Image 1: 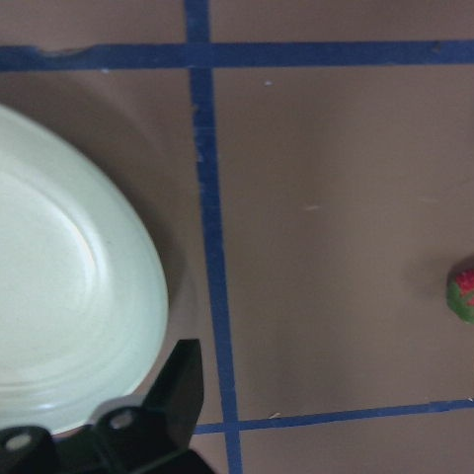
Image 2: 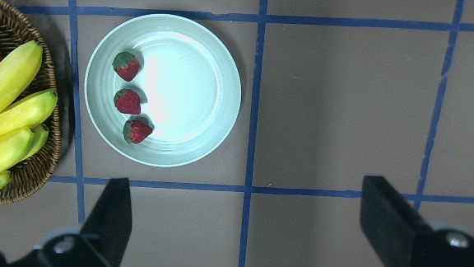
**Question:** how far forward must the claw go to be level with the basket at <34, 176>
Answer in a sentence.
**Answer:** The gripper's remaining advance to be level with the basket at <34, 176> is 32.5 cm.

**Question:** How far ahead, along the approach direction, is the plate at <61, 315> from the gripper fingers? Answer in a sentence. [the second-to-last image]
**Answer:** Ignoring sideways offset, the plate at <61, 315> is ahead of the fingertips along the approach axis by 7.5 cm.

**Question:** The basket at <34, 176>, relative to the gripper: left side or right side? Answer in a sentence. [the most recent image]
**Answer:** With the gripper as reference, the basket at <34, 176> sits to the left.

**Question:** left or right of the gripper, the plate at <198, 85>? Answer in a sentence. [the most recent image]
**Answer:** To bring the tool in line with the plate at <198, 85>, nudge it left.

